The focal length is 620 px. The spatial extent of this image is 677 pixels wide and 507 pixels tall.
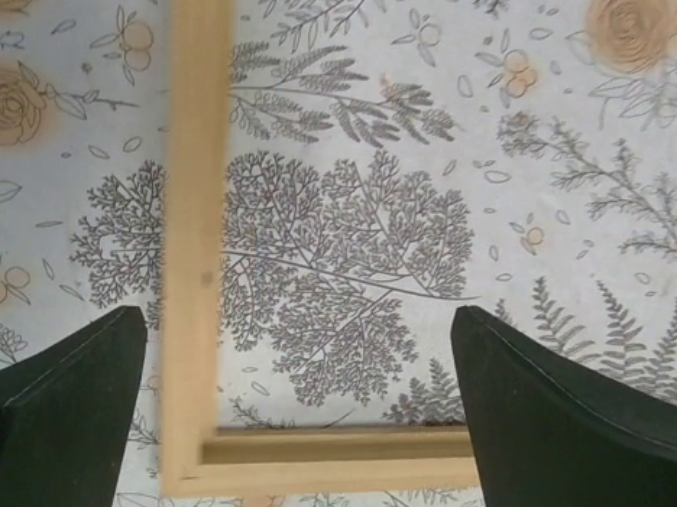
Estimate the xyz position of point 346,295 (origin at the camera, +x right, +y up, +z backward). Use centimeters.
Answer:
(0.3, -1.7, -25.2)

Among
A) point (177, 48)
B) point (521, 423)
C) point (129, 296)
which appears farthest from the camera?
point (129, 296)

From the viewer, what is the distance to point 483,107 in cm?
24.4

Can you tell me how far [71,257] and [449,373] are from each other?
161 millimetres

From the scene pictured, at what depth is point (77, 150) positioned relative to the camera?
0.704 ft

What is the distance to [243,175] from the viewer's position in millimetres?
230

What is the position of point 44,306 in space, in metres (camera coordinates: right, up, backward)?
(-0.109, -0.020, -0.226)

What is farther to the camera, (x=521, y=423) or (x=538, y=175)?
(x=538, y=175)

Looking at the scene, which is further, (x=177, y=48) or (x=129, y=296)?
(x=129, y=296)

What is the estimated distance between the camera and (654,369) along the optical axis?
11.66 inches

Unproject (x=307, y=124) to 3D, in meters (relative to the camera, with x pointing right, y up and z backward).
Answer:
(-0.012, 0.048, -0.231)

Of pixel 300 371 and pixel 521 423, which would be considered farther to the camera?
pixel 300 371

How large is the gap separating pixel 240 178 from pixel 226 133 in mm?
17

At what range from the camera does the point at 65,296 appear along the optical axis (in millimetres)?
227

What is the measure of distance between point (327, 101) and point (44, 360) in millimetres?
154

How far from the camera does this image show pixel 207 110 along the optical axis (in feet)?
0.719

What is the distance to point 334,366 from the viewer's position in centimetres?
25.9

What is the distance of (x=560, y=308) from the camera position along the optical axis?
0.906 feet

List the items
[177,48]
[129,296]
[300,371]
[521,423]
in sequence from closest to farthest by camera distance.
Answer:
[521,423]
[177,48]
[129,296]
[300,371]

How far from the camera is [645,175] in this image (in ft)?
0.881

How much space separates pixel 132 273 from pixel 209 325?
0.116ft

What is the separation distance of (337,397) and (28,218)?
140 millimetres

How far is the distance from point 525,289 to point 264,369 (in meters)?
0.116
